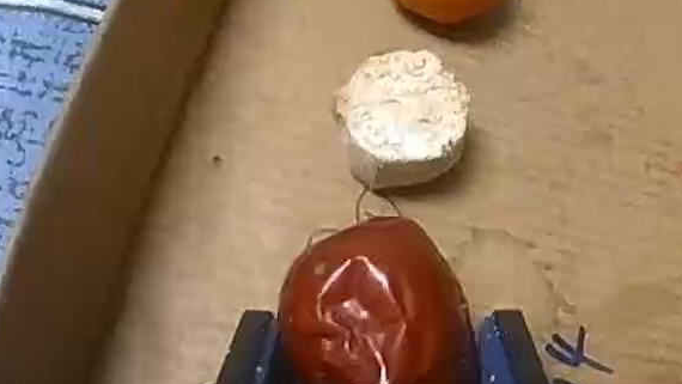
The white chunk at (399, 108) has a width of 2.4 cm.
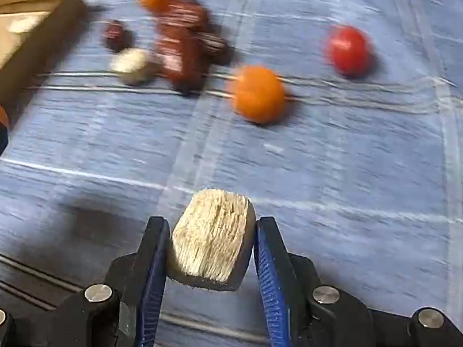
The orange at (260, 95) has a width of 3.3 cm.
